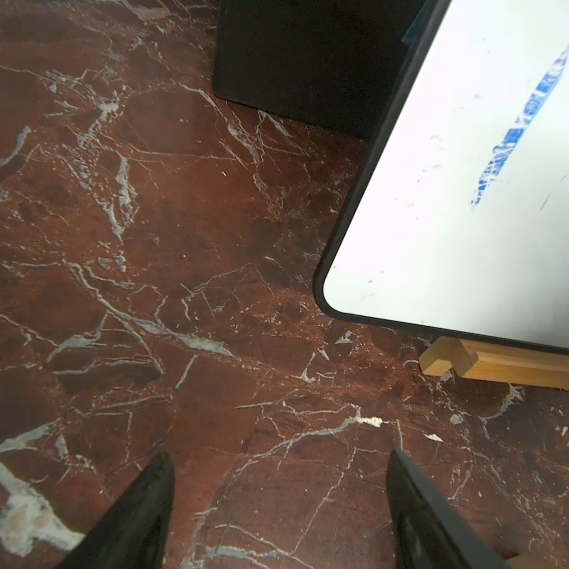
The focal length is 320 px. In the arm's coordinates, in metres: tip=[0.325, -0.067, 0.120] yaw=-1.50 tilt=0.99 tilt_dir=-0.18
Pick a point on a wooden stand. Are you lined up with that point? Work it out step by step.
Wooden stand: pixel (477, 360)
Going straight down, the gripper lands at: (214, 461)
Error right in the image ~ 0.147 m
Error up in the image ~ 0.052 m
Image right, in the arm's axes = (cos(yaw), sin(yaw)) = (cos(-1.50), sin(-1.50)) = (0.071, -0.997)
Image up, in the arm's axes = (-sin(yaw), cos(yaw)) = (0.997, 0.071)
Move = error right * image right + error up * image up = 0.147 * (0.071, -0.997) + 0.052 * (0.997, 0.071) = (0.062, -0.143) m
Target = tip + move = (0.325, -0.067) + (0.062, -0.143) = (0.387, -0.210) m
Distance to move = sqrt(0.062**2 + (-0.143)**2) = 0.156 m
Lined up (within 0.02 m)? 0.156 >= 0.02, so no
